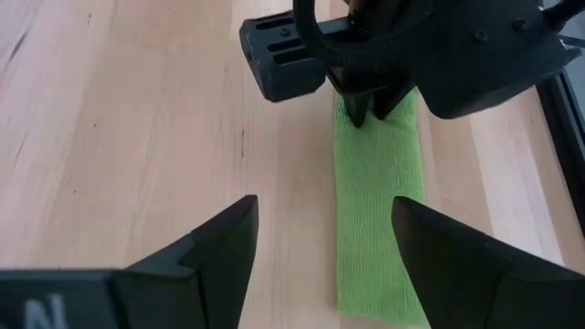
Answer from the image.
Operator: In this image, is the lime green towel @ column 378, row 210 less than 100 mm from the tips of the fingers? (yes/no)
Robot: No.
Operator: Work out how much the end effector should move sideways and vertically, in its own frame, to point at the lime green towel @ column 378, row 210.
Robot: 55 mm to the right, 55 mm down.
